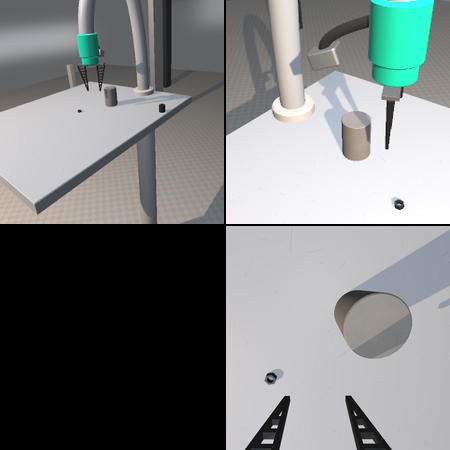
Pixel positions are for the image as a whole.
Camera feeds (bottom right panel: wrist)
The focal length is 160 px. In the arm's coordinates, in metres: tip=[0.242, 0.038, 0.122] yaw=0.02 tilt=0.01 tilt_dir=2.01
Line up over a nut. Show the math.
Nut: at (269, 381)
Going straight down, the gripper lands at: (317, 358)
Error right in the image ~ -0.062 m
Error up in the image ~ -0.030 m
Image right, in the arm's axes = (cos(yaw), sin(yaw)) = (cos(0.02), sin(0.02)) = (1.000, 0.020)
Image up, in the arm's axes = (-sin(yaw), cos(yaw)) = (-0.020, 1.000)
Move = error right * image right + error up * image up = -0.062 * (1.000, 0.020) + (-0.030) * (-0.020, 1.000) = (-0.061, -0.031) m
Target = tip + move = (0.242, 0.038) + (-0.061, -0.031) = (0.181, 0.007) m
Distance to move = sqrt((-0.061)**2 + (-0.031)**2) = 0.068 m
Lined up to begin with (within 0.02 m)? 0.068 >= 0.02, so no
